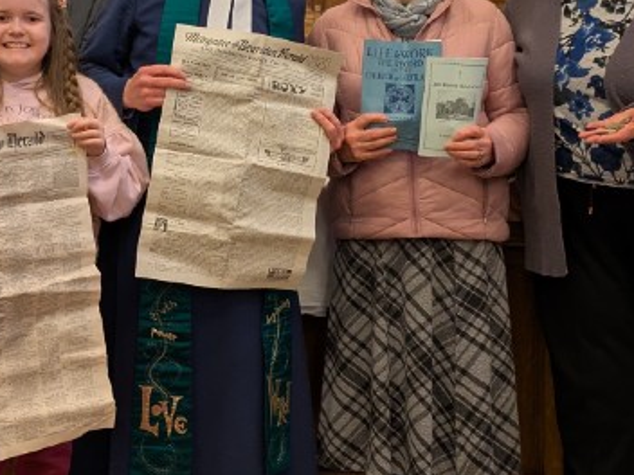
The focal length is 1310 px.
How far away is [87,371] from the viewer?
257 centimetres

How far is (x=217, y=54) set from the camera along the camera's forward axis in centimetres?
257

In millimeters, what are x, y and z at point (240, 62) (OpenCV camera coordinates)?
(-152, -348, 2587)

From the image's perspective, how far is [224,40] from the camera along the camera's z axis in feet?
8.43

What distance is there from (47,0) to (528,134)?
1028mm

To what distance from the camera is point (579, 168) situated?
2743 millimetres

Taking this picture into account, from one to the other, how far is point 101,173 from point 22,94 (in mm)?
219

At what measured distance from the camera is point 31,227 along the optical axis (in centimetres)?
244

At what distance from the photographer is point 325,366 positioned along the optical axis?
2.98 meters

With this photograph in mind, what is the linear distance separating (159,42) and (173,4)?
8 cm

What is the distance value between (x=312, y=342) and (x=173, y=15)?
2.87ft

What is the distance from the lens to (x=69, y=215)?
249 cm

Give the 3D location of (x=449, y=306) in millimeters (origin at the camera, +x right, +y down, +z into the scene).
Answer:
(279, 147, 2822)

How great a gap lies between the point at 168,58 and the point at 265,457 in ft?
2.83

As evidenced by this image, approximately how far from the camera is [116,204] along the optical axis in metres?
2.61

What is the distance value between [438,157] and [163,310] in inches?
25.7

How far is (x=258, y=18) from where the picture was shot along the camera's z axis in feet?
9.09

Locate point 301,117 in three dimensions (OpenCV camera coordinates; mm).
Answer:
(-32, -242, 2647)
